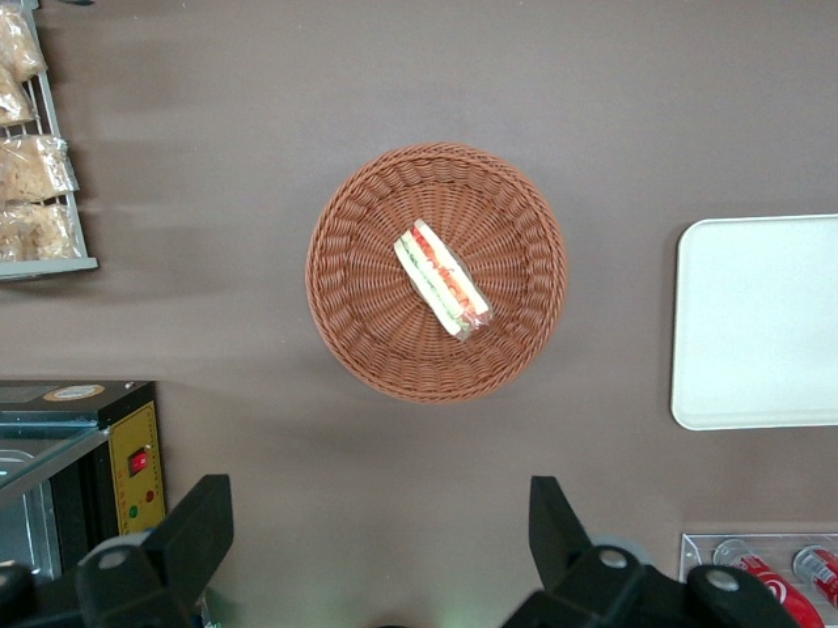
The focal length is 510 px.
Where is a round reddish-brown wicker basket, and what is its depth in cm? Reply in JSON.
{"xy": [481, 206], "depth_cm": 59.8}
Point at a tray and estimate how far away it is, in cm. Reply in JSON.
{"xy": [754, 363], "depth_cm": 63.6}
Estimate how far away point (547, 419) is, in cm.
65.5
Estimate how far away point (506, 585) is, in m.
0.696
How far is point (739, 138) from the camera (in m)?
0.592
